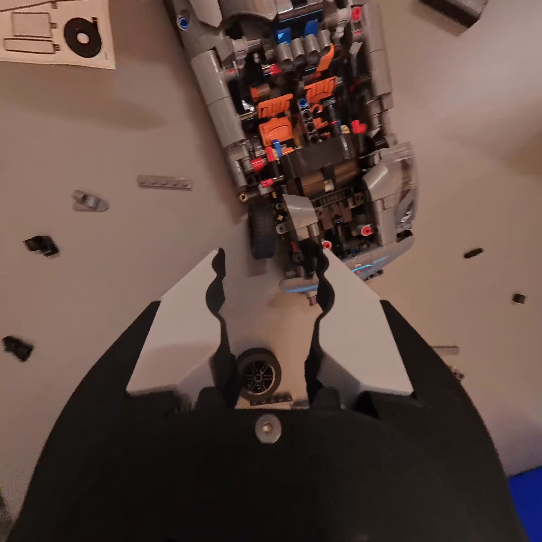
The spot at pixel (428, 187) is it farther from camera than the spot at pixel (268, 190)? Yes.
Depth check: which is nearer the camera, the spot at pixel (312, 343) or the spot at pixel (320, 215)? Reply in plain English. Comparing the spot at pixel (312, 343) with the spot at pixel (320, 215), the nearer to the camera is the spot at pixel (312, 343).
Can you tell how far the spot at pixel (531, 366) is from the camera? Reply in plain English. Seen from the camera, the spot at pixel (531, 366) lies at a depth of 250 millimeters.
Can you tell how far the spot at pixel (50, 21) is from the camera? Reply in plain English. In camera coordinates, the spot at pixel (50, 21) has a depth of 159 millimeters.
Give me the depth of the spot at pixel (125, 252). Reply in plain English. The distance between the lens and the spot at pixel (125, 252) is 185 millimeters.
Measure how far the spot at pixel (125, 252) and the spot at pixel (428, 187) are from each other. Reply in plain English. Measured point to point, the spot at pixel (125, 252) and the spot at pixel (428, 187) are 272 millimeters apart.
